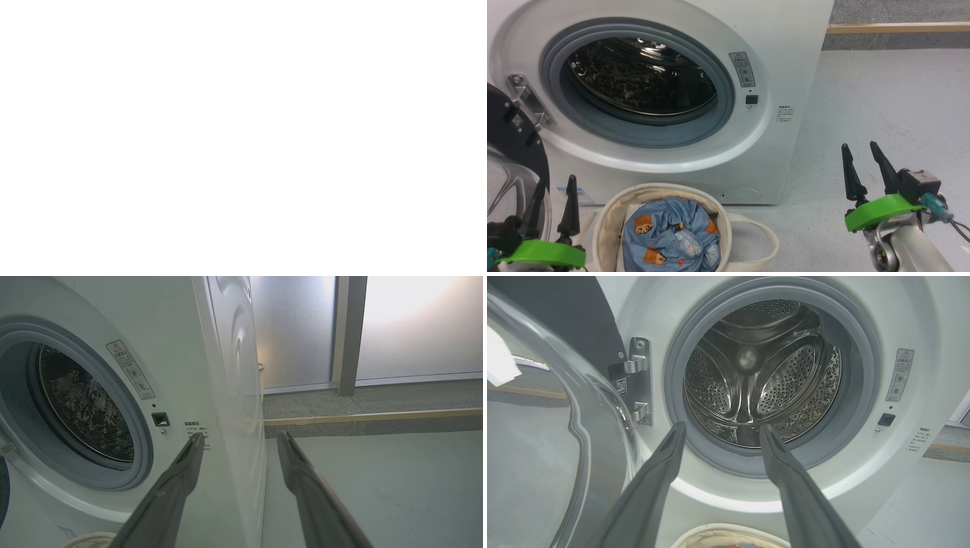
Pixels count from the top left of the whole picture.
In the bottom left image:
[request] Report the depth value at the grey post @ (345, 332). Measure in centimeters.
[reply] Roughly 94.0 centimeters from the viewpoint.
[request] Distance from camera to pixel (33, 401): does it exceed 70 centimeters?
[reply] No
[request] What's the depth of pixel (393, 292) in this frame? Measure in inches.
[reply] Somewhere near 35.5 inches.
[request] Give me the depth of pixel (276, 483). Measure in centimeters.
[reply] I'd say 74.3 centimeters.
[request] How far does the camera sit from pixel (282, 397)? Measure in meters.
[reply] The depth is 1.192 meters.
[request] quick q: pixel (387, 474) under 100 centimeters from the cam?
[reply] Yes
